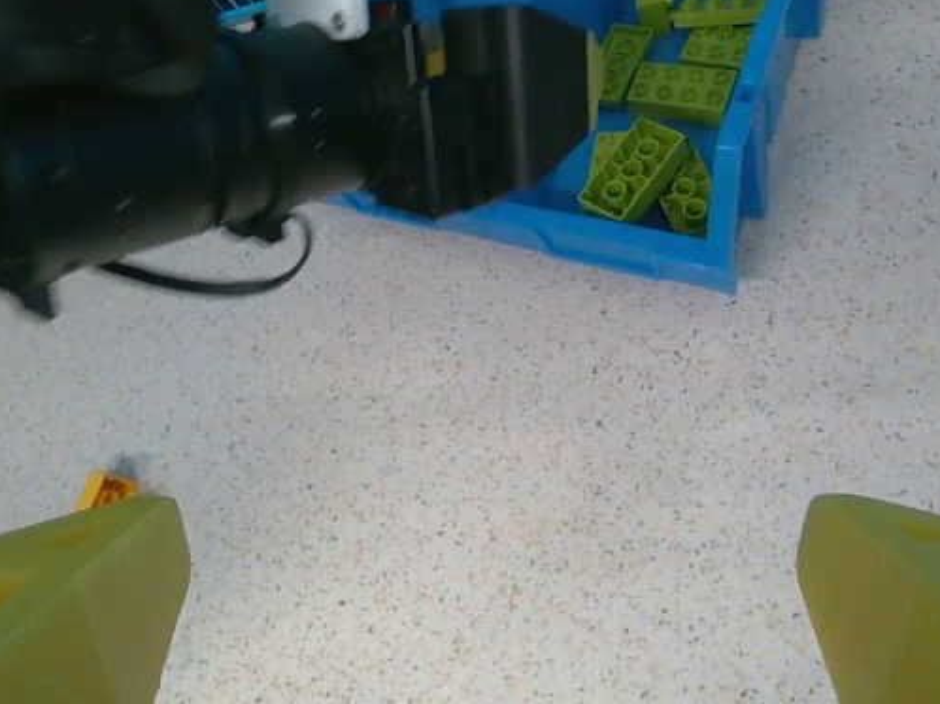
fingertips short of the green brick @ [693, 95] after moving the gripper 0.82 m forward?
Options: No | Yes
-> No
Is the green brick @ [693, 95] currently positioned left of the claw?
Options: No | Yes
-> No
